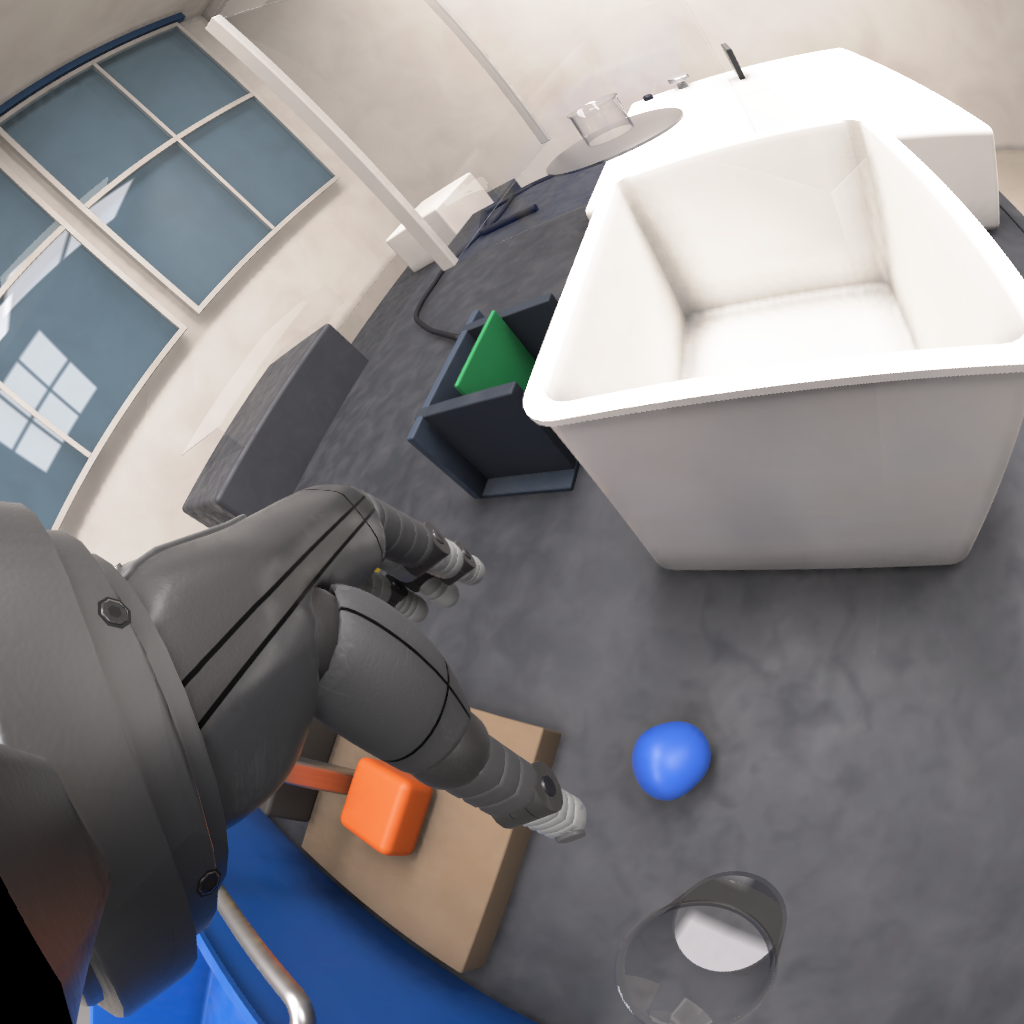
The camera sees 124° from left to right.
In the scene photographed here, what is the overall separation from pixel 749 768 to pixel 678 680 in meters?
0.078

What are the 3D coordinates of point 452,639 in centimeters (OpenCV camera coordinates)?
(-5.5, 11.8, 42.4)

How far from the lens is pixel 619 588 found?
35.3 cm

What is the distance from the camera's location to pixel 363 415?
0.837 meters

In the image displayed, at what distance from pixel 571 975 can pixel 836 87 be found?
978 mm

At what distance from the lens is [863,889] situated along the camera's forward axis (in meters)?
0.147

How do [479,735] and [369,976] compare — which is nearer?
[479,735]

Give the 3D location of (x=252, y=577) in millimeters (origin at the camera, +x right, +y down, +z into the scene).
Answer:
(-37, 9, 61)

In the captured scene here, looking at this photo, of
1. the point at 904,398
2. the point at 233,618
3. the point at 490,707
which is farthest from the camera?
the point at 490,707

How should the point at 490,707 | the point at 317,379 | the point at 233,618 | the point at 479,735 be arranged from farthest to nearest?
the point at 317,379
the point at 490,707
the point at 479,735
the point at 233,618

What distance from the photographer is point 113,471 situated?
4.956 ft

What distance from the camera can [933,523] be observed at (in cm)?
18.2

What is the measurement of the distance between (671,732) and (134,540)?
85.97 inches

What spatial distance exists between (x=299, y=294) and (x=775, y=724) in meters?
2.762

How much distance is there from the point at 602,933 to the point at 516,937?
0.066m

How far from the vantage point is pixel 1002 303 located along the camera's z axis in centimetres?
10.4

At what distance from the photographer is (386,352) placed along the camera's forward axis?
3.152 ft

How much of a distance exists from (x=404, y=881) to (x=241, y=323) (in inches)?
97.40

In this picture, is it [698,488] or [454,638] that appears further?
[454,638]

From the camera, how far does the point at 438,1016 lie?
0.172 meters

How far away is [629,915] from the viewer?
21.3 cm

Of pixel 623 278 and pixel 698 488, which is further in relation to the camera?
pixel 623 278

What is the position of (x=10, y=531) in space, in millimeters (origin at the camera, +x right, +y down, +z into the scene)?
(-48, 2, 27)
